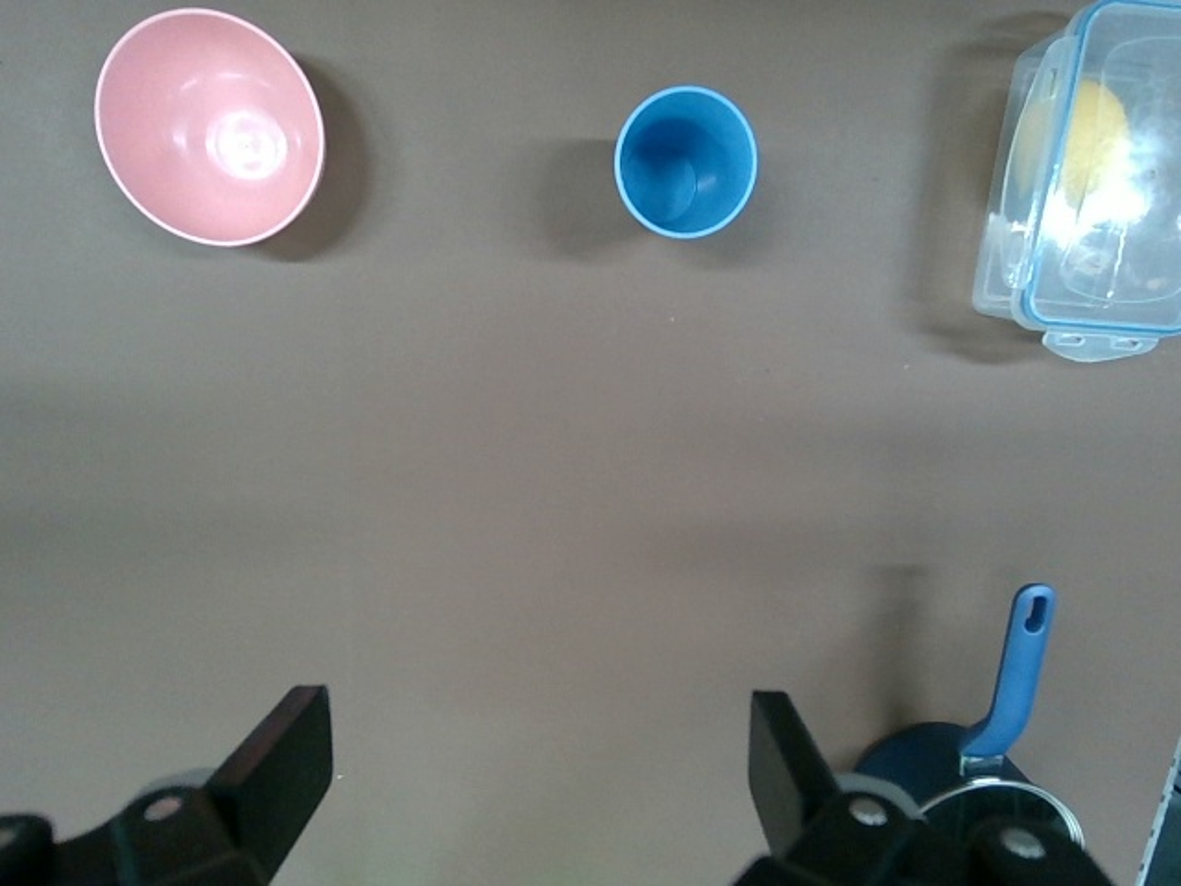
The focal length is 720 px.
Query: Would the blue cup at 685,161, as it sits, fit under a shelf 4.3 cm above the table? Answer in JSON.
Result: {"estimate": false}
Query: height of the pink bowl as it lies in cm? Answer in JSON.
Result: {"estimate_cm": 5.5}
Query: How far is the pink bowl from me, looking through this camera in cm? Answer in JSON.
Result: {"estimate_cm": 47.1}
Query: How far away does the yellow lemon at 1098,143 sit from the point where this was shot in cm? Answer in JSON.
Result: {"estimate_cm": 48.7}
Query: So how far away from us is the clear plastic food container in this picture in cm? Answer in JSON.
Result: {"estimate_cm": 49.8}
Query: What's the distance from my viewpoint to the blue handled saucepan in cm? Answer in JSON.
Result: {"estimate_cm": 55.3}
